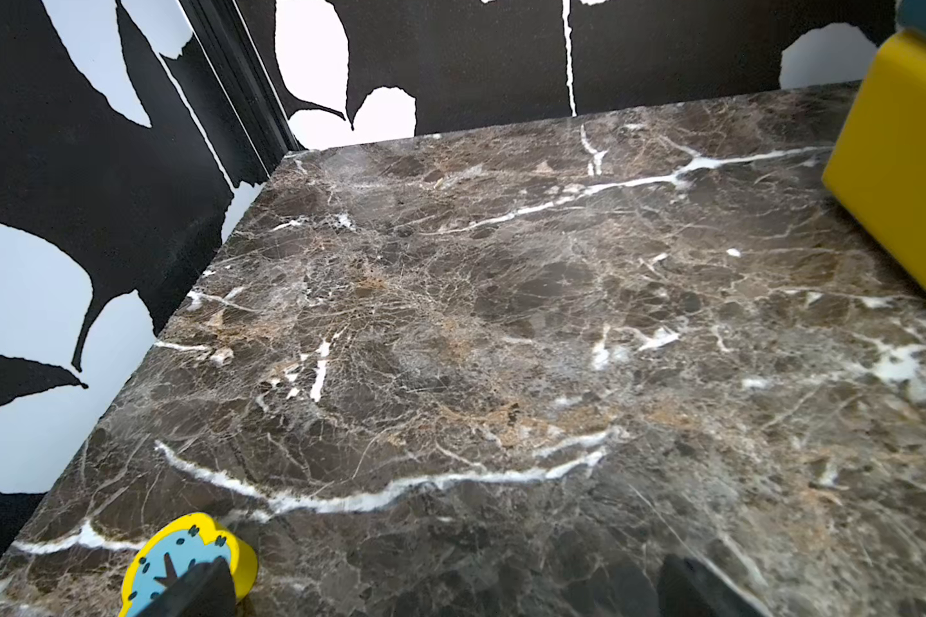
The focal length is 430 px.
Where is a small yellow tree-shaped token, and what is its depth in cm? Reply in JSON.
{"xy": [192, 540], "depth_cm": 17.6}
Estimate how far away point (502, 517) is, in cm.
17.2
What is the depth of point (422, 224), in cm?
31.1
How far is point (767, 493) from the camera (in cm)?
15.8
